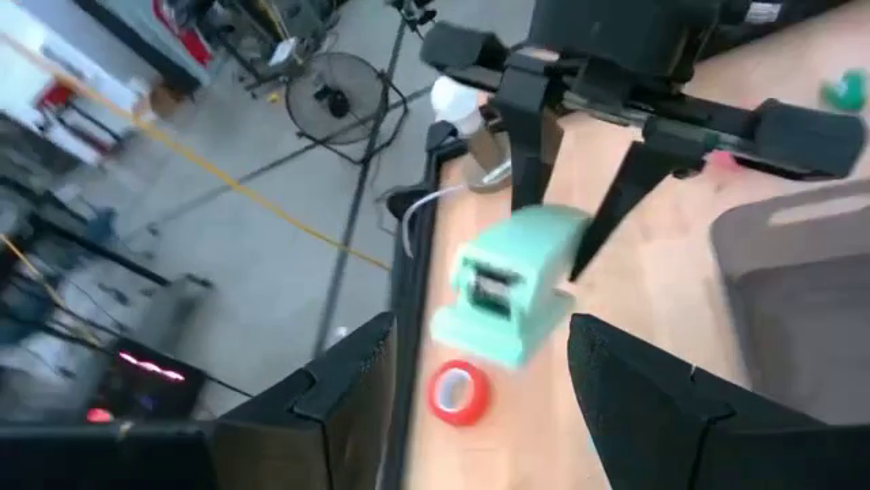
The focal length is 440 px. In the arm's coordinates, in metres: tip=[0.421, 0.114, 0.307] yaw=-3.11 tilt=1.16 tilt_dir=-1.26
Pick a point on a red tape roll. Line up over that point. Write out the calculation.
Red tape roll: pixel (457, 392)
Spot straight below the gripper: below the picture
Error right in the picture: about -0.174 m
Error up in the picture: about 0.129 m
Picture right, in the arm's axes = (cos(yaw), sin(yaw)) = (cos(-3.11), sin(-3.11)) = (-1.000, -0.032)
Picture up, in the arm's axes = (-sin(yaw), cos(yaw)) = (0.032, -1.000)
Move = error right * picture right + error up * picture up = -0.174 * (-1.000, -0.032) + 0.129 * (0.032, -1.000) = (0.178, -0.123) m
Target = tip + move = (0.421, 0.114) + (0.178, -0.123) = (0.599, -0.009) m
Length of the move = sqrt(0.178^2 + (-0.123)^2) = 0.216 m
Lined up to begin with (within 0.02 m)? 0.216 >= 0.02, so no
